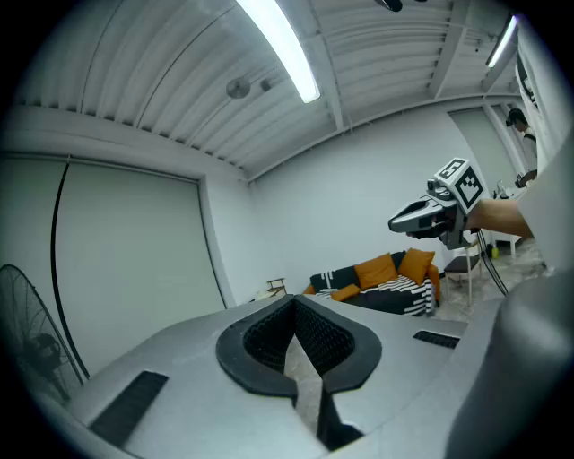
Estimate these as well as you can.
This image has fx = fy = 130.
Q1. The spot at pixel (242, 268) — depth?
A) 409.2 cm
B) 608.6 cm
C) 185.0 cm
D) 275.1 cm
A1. C)

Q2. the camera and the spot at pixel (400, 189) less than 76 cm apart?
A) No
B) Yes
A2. A)

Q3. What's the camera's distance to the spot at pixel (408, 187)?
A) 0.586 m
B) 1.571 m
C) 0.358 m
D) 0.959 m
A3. B)

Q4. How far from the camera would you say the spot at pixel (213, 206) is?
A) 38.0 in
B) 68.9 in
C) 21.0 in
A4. B)

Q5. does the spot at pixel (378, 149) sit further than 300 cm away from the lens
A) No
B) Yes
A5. A)

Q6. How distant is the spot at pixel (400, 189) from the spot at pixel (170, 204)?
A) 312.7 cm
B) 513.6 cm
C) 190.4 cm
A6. A)

